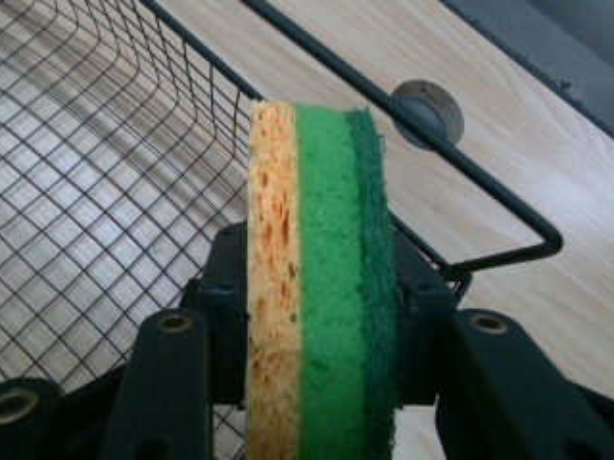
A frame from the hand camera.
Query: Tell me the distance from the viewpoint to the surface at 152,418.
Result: The depth of the surface at 152,418 is 4.9 centimetres.
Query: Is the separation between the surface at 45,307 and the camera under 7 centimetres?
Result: no
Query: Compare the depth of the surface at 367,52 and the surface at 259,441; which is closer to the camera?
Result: Looking at the surface at 367,52 and the surface at 259,441, what sits nearer the lens is the surface at 259,441.
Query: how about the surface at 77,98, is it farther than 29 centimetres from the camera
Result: no
